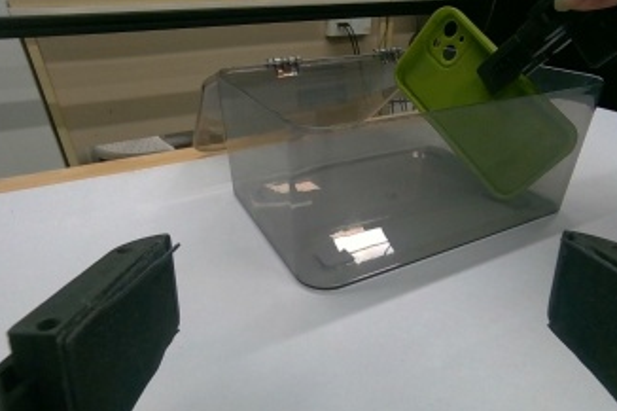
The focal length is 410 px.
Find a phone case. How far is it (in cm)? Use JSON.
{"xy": [510, 135], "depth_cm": 24.9}
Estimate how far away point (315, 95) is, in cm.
35.7
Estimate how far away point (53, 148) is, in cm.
122.9
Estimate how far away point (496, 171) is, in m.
0.258
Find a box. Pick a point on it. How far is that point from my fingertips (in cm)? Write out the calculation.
Where the fingertips would meet: pixel (355, 252), depth ≈ 11.4 cm
Box: pixel (362, 197), depth ≈ 21.8 cm
Ahead = object depth − fingertip depth = 21.8 − 11.4 = 10.4 cm
Right of the fingertips ≈ 1.2 cm
Down from the fingertips ≈ -2.2 cm
Distance = √(ahead² + right² + down²) = √(10.4² + 1.2² + (-2.2)²) = 10.7 cm
